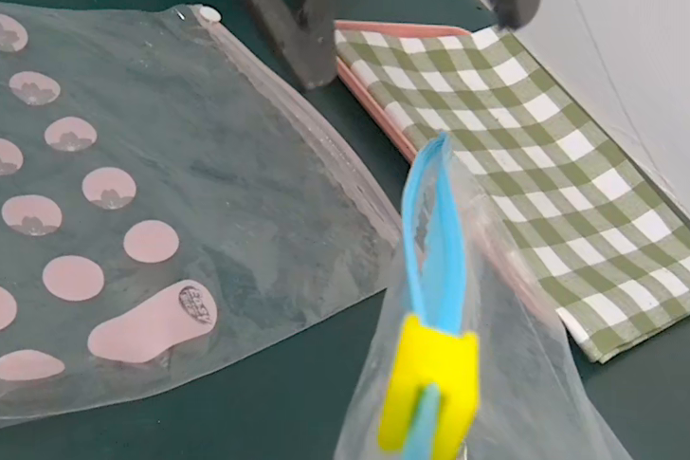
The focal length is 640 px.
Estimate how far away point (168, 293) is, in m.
0.315
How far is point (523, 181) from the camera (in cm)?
53.0
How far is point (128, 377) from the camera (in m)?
0.279
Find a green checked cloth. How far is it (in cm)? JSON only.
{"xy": [622, 267], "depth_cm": 50.5}
